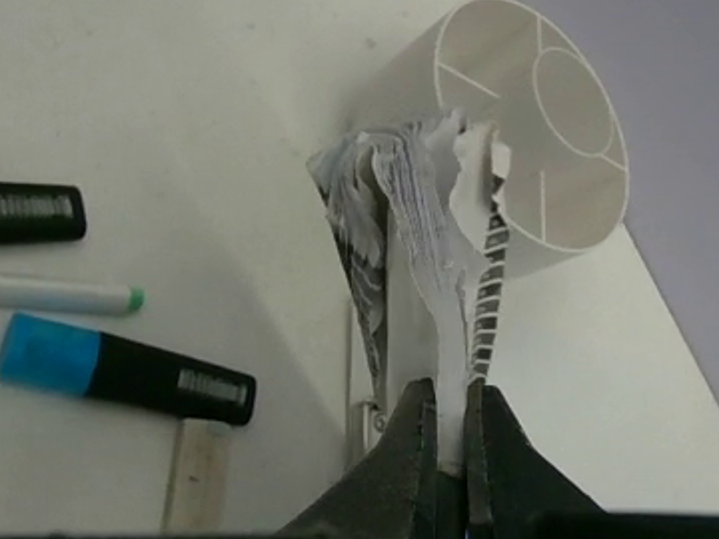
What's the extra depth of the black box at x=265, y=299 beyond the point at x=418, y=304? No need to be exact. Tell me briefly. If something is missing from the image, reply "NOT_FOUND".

NOT_FOUND

